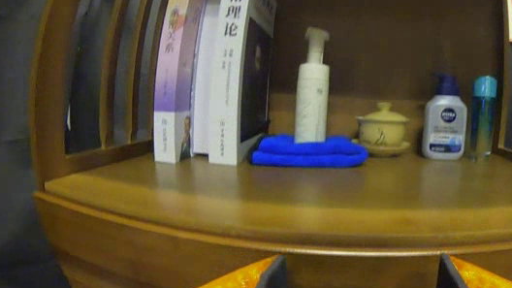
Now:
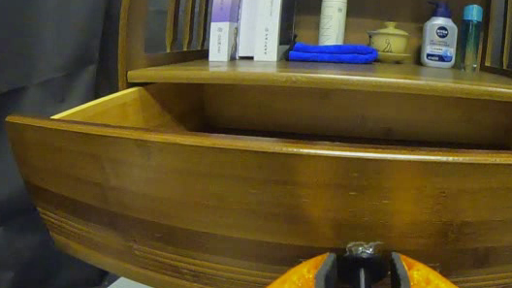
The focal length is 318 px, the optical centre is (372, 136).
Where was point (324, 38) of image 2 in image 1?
[301, 129]
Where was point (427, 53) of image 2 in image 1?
[430, 143]
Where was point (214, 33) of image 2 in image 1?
[158, 126]
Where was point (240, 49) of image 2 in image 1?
[195, 144]
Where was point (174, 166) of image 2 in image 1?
moved
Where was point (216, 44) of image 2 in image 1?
[161, 140]
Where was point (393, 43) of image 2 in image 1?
[387, 132]
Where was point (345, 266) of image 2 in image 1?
moved
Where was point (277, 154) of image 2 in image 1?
moved
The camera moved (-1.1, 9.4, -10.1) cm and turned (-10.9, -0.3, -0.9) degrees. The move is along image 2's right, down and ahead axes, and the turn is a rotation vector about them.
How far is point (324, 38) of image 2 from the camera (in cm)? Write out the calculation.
Same point in image 1: (301, 129)
Lens distortion: too large to triangulate
Depth ≈ 49.8 cm
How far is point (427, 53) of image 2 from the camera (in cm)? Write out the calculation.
Same point in image 1: (430, 143)
Lens distortion: too large to triangulate
Depth ≈ 53.6 cm
